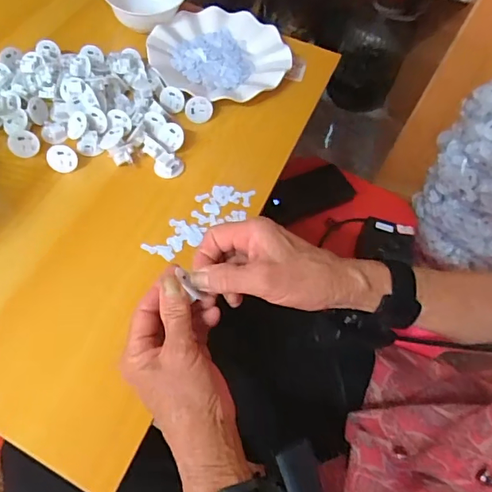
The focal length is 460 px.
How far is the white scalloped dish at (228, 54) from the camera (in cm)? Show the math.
Edge pixels: (145, 43), (292, 67)
Actual size ≈ 20.0 cm
Size in the image = √((292 - 145)² + (67 - 43)²) = 149 px
Distance = focal length × actual size / size in the image = 460 × 20.0 / 149 = 61.7 cm
